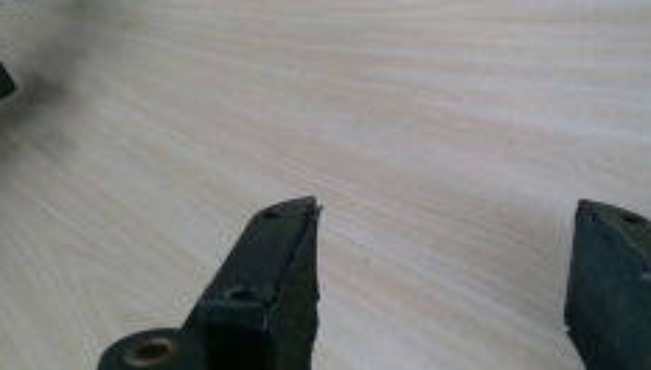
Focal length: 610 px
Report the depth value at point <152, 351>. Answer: 7.2 centimetres
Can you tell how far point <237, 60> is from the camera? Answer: 27.3 centimetres
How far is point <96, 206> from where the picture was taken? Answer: 30.8 centimetres
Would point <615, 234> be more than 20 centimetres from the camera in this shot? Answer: no
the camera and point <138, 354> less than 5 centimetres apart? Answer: no
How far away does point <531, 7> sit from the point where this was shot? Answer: 17.8 centimetres
